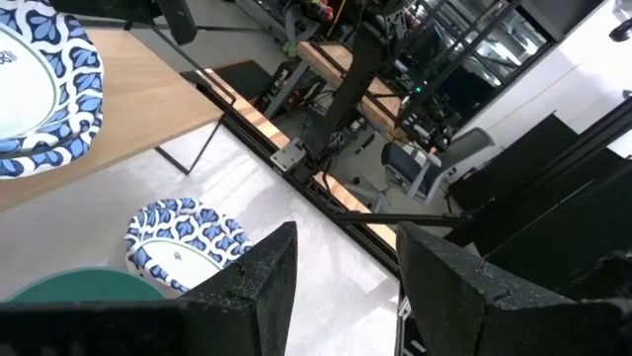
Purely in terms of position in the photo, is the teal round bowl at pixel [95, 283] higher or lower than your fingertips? lower
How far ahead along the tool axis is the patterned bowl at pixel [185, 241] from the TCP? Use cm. 30.9 centimeters
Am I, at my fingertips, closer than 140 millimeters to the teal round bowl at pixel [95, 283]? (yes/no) no
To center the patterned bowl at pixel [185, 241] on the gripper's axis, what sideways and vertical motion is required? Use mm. left: 206 millimeters / down: 186 millimeters
